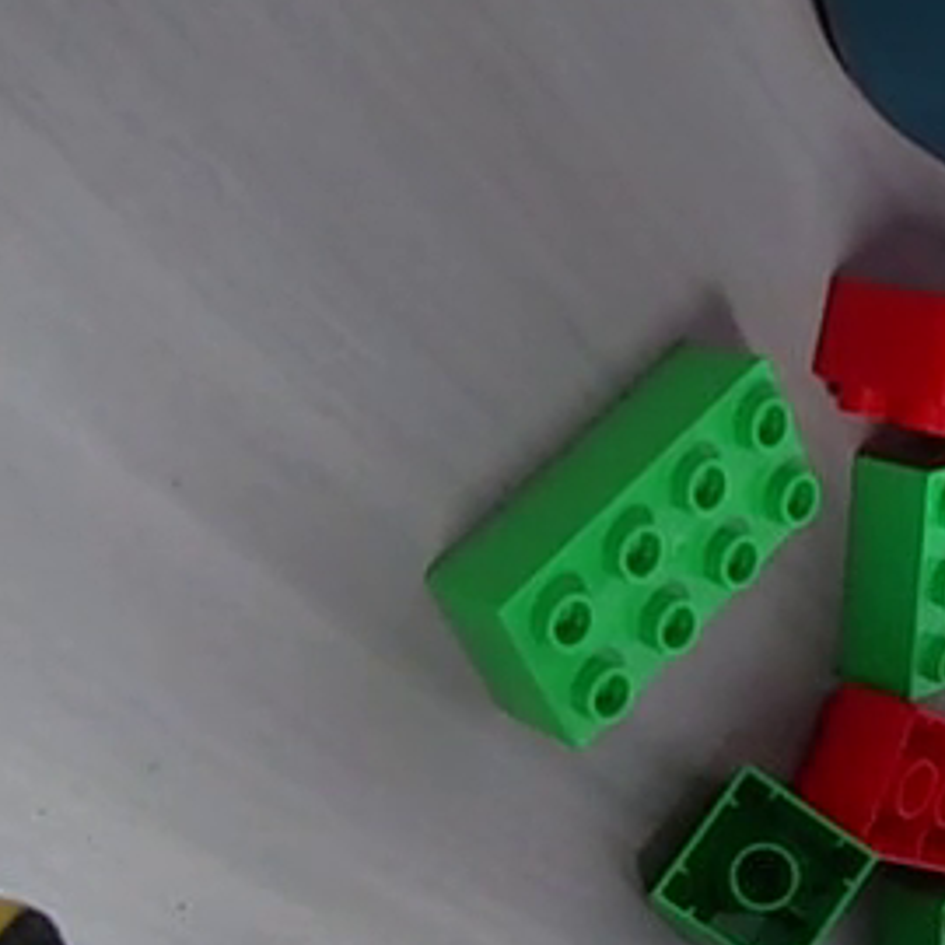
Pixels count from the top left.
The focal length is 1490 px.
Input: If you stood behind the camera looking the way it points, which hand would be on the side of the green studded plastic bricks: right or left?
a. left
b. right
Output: b
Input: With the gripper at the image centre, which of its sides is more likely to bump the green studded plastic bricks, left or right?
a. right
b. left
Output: a
